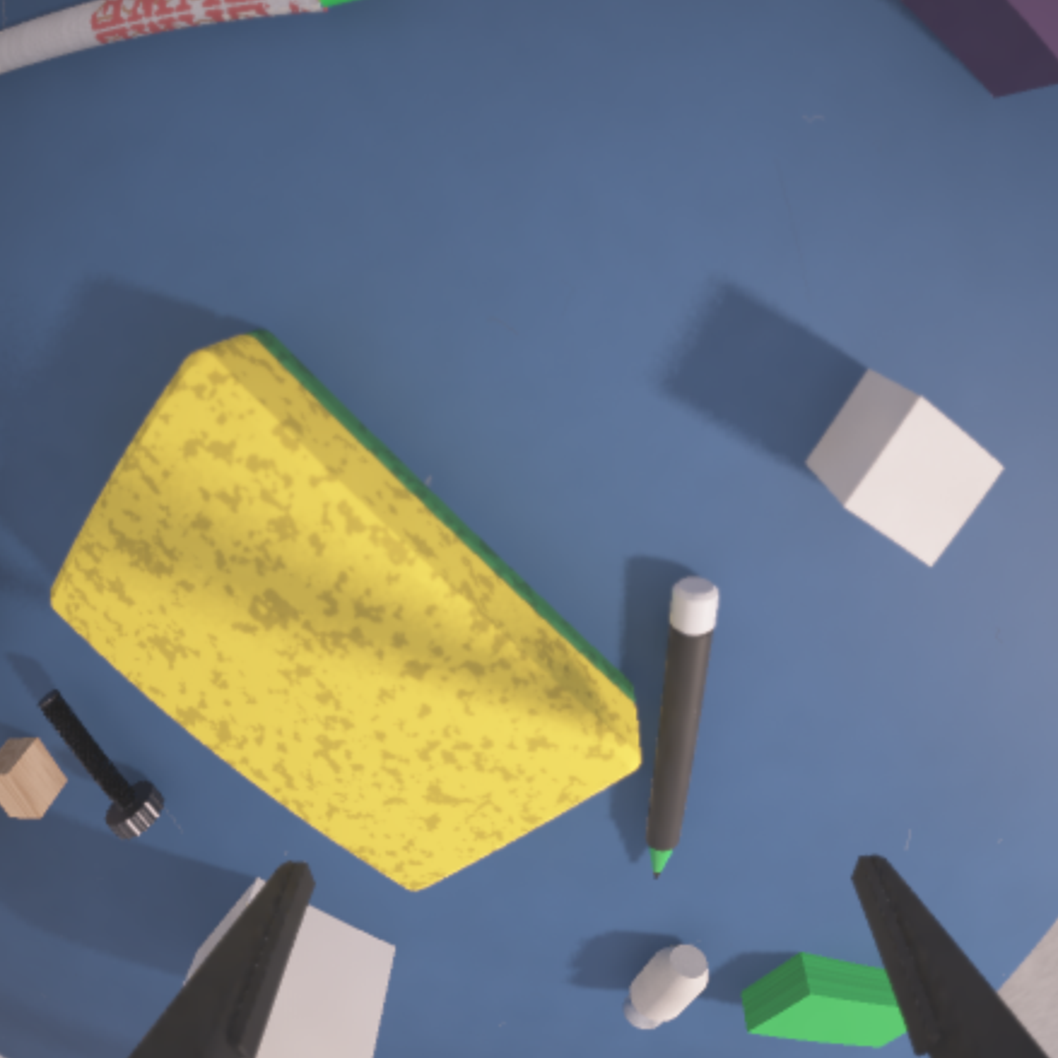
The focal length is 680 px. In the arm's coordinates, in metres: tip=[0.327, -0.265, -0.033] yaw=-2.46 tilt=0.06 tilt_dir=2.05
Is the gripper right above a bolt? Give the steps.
Bolt: pixel (128, 803)
Spot straight below the gripper: (583, 786)
Error right in the picture ≈ -0.128 m
Error up in the picture ≈ -0.034 m
Picture right, in the arm's axes = (cos(yaw), sin(yaw)) = (cos(-2.46), sin(-2.46)) = (-0.777, -0.630)
Picture up, in the arm's axes = (-sin(yaw), cos(yaw)) = (0.630, -0.777)
Move = error right × picture right + error up × picture up = -0.128 × (-0.777, -0.630) + (-0.034) × (0.630, -0.777) = (0.078, 0.107) m
New position = tip + move = (0.327, -0.265) + (0.078, 0.107) = (0.405, -0.158) m
Distance to move = √(0.078² + 0.107²) = 0.132 m
Lined up (within 0.02 m)? 0.132 ≥ 0.02, so no
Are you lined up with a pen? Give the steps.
Pen: pixel (680, 714)
Spot straight below the gripper: (583, 786)
Error right in the picture ≈ 0.020 m
Error up in the picture ≈ 0.004 m
Picture right, in the arm's axes = (cos(yaw), sin(yaw)) = (cos(-2.46), sin(-2.46)) = (-0.777, -0.630)
Picture up, in the arm's axes = (-sin(yaw), cos(yaw)) = (0.630, -0.777)
Move = error right × picture right + error up × picture up = 0.020 × (-0.777, -0.630) + 0.004 × (0.630, -0.777) = (-0.013, -0.016) m
New position = tip + move = (0.327, -0.265) + (-0.013, -0.016) = (0.314, -0.281) m
Distance to move = √((-0.013)² + (-0.016)²) = 0.021 m
Lined up (within 0.02 m)? 0.021 ≥ 0.02, so no
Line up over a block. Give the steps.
Block: pixel (309, 1039)
Spot straight below the gripper: (583, 786)
Error right in the picture ≈ -0.079 m
Error up in the picture ≈ -0.096 m
Picture right, in the arm's axes = (cos(yaw), sin(yaw)) = (cos(-2.46), sin(-2.46)) = (-0.777, -0.630)
Picture up, in the arm's axes = (-sin(yaw), cos(yaw)) = (0.630, -0.777)
Move = error right × picture right + error up × picture up = -0.079 × (-0.777, -0.630) + (-0.096) × (0.630, -0.777) = (0.001, 0.124) m
New position = tip + move = (0.327, -0.265) + (0.001, 0.124) = (0.328, -0.141) m
Distance to move = √(0.001² + 0.124²) = 0.124 m
Lined up already (within 0.02 m)? 0.124 ≥ 0.02, so no
